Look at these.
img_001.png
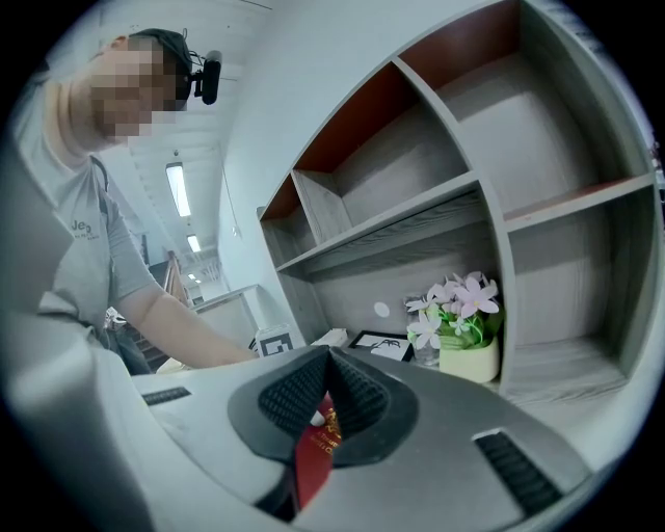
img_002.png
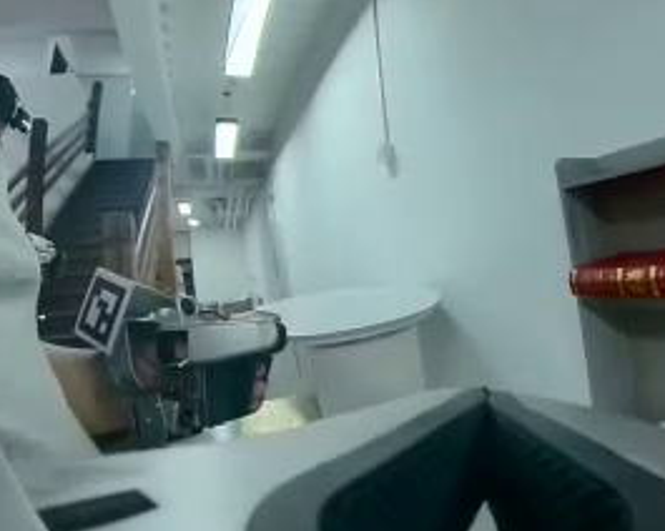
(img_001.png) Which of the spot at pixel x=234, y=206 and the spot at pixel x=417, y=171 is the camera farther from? spot at pixel x=234, y=206
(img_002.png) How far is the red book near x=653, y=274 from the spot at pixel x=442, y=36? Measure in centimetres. 103.6
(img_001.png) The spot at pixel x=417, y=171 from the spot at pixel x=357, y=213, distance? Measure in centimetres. 17.6
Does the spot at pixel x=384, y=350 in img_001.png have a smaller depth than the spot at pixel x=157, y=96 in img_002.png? yes
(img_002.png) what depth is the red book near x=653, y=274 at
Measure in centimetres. 39.1
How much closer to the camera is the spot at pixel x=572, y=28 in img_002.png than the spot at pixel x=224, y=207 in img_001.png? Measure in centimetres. 107.6
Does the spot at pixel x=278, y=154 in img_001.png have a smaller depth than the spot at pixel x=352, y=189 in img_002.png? yes
